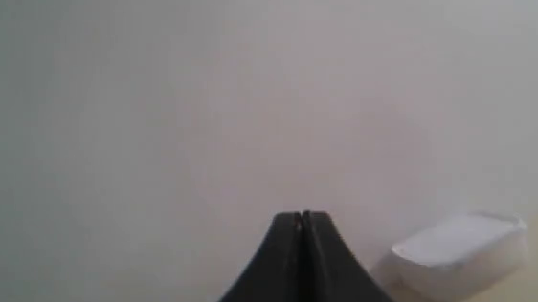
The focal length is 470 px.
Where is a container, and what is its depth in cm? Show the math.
Pixel: (453, 259)
Edge pixels: (405, 283), (524, 223)
Size in pixels = sqrt((524 - 405)**2 + (283 - 223)**2) = 133 px
Actual size ~ 19.9 cm
Distance = focal length * actual size / size in pixels = 470 * 19.9 / 133 = 70.3 cm
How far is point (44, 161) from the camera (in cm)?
58.9
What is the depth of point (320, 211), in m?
0.724
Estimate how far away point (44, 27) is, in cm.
58.6
